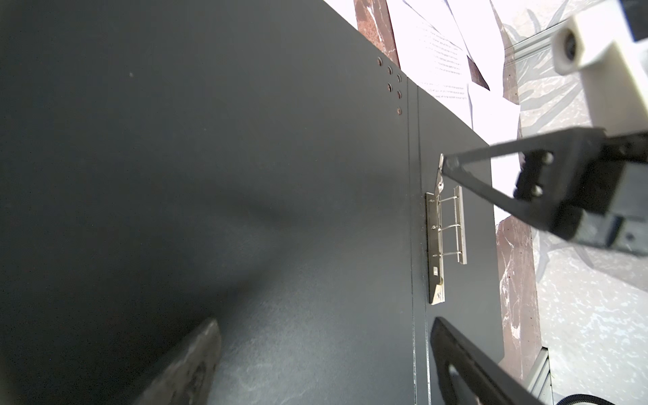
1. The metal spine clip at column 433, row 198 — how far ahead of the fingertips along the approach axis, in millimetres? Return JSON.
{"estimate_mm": 136}
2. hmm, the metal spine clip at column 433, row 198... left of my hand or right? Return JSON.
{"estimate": "right"}
